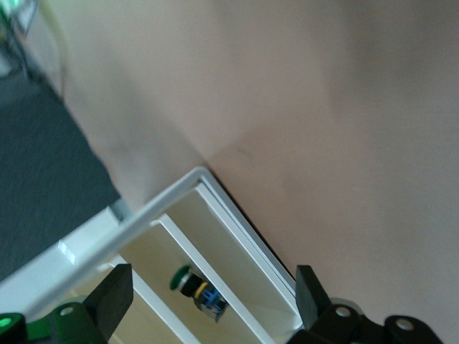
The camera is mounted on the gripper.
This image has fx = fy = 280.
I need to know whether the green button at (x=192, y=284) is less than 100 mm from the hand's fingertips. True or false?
False.
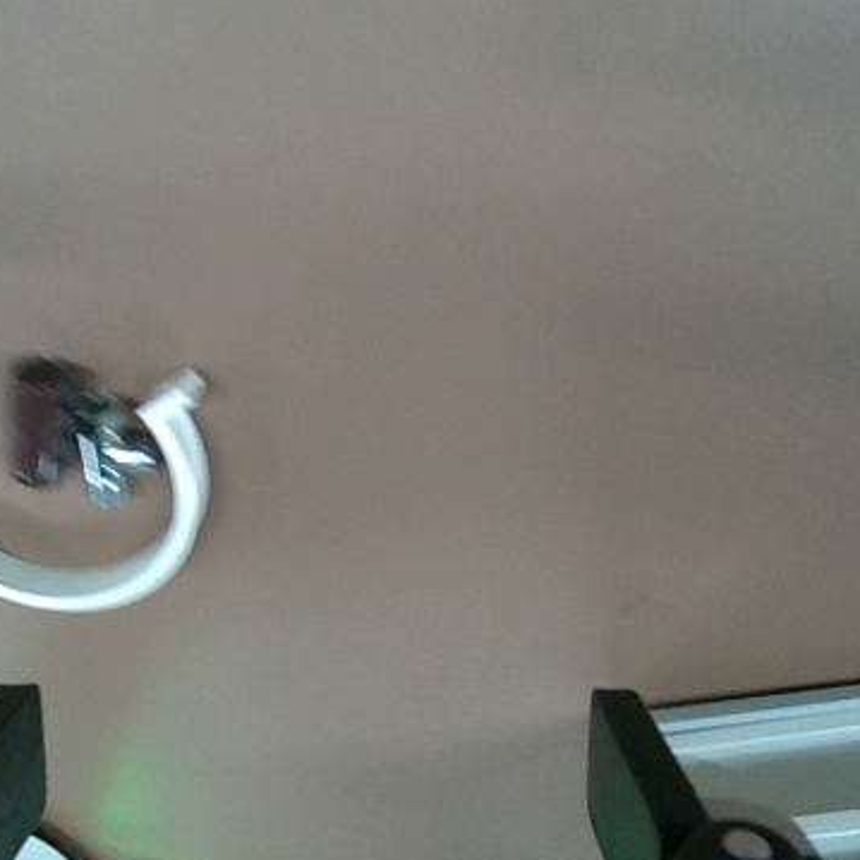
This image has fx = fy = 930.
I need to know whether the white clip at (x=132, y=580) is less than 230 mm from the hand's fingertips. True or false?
False.
